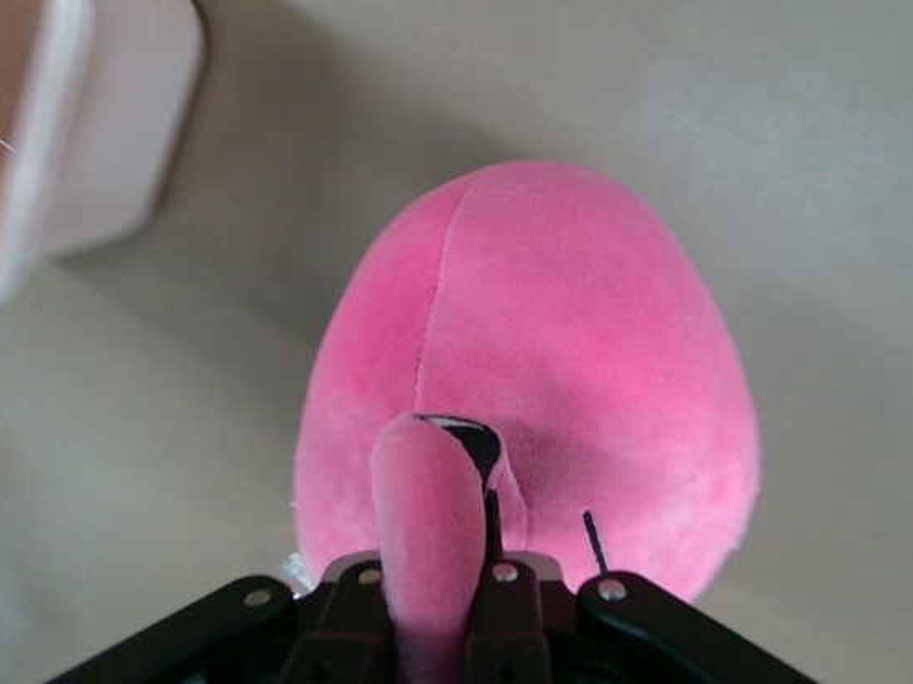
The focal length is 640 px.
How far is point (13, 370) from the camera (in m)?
0.537
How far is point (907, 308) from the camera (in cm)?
37.8
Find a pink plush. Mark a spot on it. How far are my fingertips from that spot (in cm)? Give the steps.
Where the fingertips would meet: at (452, 523), depth ≈ 16.4 cm
Pink plush: at (528, 305), depth ≈ 17.5 cm
Ahead = object depth - fingertip depth = 17.5 - 16.4 = 1.1 cm
Right of the fingertips ≈ 2.0 cm
Down from the fingertips ≈ -5.6 cm
Total distance = √(ahead² + right² + down²) = √(1.1² + 2.0² + (-5.6)²) = 6.0 cm
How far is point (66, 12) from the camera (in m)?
0.292
